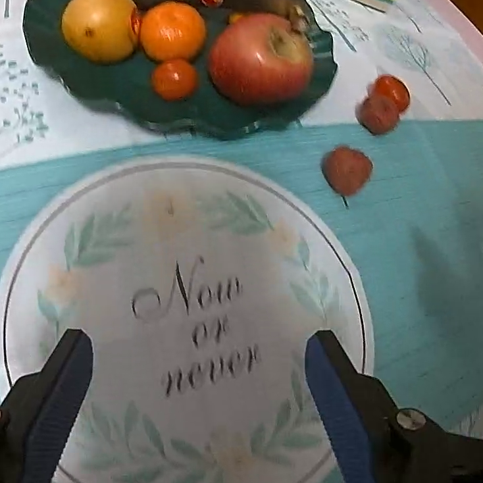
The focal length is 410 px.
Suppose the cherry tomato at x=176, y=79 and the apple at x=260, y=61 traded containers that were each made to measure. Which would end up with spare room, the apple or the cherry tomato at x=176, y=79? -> the cherry tomato
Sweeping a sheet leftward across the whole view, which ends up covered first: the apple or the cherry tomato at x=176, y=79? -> the apple
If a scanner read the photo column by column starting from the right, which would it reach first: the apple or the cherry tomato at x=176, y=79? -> the apple
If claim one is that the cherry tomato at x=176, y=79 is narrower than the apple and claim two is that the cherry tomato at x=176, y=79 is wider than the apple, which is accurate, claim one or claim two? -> claim one
